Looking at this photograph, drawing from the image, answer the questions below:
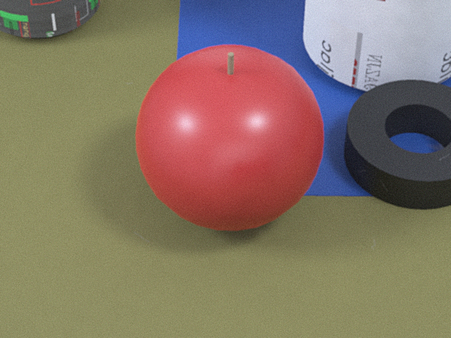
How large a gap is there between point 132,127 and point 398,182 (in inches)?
5.21

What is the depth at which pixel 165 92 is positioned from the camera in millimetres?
480

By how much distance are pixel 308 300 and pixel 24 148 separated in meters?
0.16

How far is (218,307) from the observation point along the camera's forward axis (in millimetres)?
489

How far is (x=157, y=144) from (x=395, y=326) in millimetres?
124

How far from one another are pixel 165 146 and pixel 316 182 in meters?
0.09

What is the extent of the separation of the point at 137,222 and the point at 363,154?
10.6 cm

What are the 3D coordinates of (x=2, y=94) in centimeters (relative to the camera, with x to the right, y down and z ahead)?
(-11.1, -3.7, 57.8)

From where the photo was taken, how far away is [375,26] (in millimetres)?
542

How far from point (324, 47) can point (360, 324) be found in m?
0.15

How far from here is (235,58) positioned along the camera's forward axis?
485 millimetres

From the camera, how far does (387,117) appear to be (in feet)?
1.77

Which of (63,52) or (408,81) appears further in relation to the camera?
(63,52)

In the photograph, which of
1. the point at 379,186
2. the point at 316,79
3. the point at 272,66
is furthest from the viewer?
the point at 316,79

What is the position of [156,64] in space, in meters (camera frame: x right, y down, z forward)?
(-0.035, -0.053, 0.594)

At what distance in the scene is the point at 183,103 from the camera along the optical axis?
472mm

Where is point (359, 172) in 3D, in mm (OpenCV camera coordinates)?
(61, 2, 531)

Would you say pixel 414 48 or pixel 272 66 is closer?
pixel 272 66

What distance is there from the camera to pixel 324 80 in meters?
0.58

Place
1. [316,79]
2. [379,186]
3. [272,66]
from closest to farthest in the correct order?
[272,66] < [379,186] < [316,79]

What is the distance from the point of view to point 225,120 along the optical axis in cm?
46.6

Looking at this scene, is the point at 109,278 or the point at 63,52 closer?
the point at 109,278

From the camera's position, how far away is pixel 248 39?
60.7 cm
